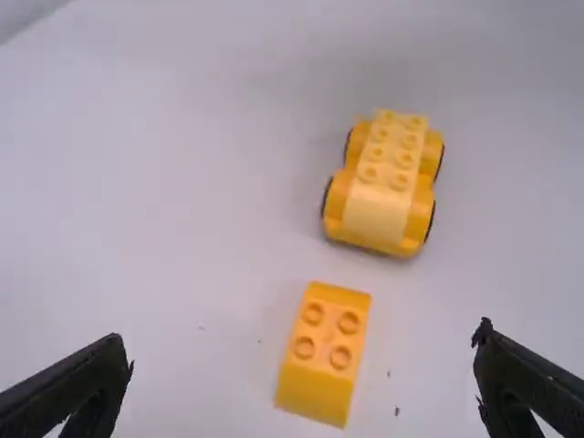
- Tell me the actual length of the small yellow block. Round it.
- around 2 in
- Let me know the depth of the small yellow block. Round it.
- around 6 in
- 0.5 in of clearance, enough for the small yellow block?
- no
